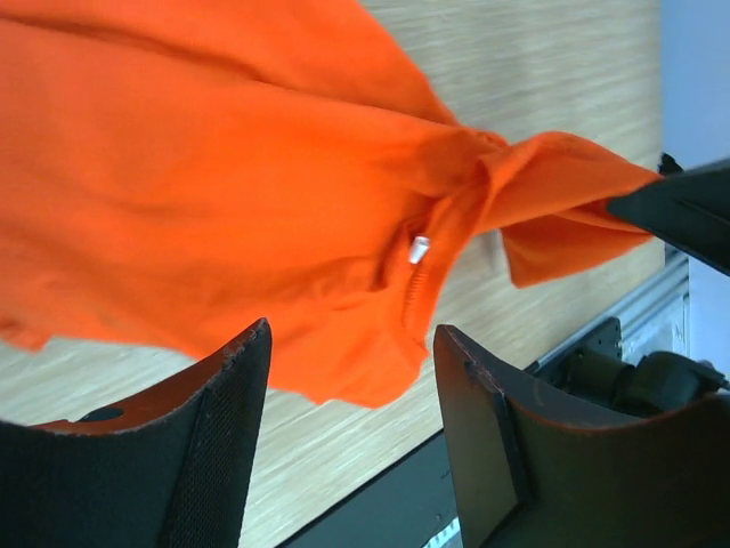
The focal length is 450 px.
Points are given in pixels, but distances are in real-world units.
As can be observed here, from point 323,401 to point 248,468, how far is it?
0.239 m

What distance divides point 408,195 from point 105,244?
22.1cm

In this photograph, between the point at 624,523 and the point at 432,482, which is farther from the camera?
the point at 432,482

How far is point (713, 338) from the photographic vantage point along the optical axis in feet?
2.320

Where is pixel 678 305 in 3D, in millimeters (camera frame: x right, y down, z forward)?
(490, 45, 697)

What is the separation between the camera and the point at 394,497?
0.427m

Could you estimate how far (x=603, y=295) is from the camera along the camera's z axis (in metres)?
0.580

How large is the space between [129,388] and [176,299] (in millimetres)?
66

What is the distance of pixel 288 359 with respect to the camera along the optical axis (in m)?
0.323

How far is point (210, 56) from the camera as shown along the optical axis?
27.4 centimetres

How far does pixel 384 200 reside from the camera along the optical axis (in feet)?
1.173

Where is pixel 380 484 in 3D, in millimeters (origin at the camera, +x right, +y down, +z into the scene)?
(13, 194, 415)

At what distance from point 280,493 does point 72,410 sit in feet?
0.560

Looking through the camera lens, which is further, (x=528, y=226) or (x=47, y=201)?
(x=528, y=226)

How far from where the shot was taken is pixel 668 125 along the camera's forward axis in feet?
1.987

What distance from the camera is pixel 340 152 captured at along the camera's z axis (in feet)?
1.067

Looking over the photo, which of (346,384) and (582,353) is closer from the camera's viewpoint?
(346,384)

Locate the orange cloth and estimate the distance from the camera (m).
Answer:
(227, 195), 0.288 m
